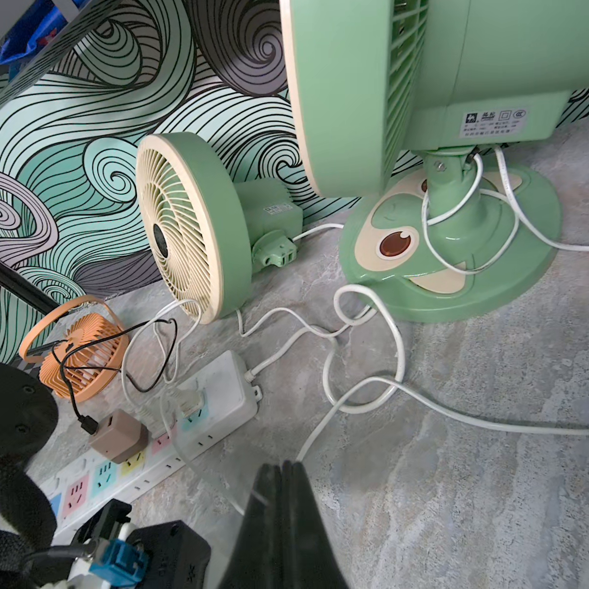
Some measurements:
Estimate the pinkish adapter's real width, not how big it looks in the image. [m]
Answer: About 0.053 m.
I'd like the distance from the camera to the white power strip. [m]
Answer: About 0.357 m.
